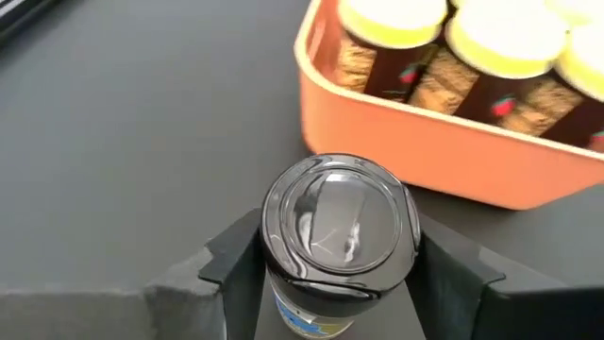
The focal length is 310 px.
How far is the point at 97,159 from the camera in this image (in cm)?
20.5

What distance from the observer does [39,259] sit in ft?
0.547

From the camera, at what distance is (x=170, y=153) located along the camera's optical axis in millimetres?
214

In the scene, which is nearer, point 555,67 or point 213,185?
point 555,67

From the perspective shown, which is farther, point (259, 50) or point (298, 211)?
point (259, 50)

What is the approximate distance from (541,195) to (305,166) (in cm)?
17.5

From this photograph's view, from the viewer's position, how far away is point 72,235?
6.91 inches

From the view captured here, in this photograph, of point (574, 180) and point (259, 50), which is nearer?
point (574, 180)

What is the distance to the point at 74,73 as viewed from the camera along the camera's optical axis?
245 millimetres

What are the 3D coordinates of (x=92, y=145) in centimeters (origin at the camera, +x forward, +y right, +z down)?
(21.0, -14.7, -1.9)

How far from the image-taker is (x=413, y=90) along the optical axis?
187 millimetres

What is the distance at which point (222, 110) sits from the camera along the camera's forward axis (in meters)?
0.241

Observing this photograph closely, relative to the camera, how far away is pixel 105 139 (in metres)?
0.214

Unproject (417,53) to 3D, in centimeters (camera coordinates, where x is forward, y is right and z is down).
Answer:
(15.4, 5.7, -6.1)

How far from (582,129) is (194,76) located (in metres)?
0.267

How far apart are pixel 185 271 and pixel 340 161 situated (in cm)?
5.2

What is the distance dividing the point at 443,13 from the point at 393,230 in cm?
12.2
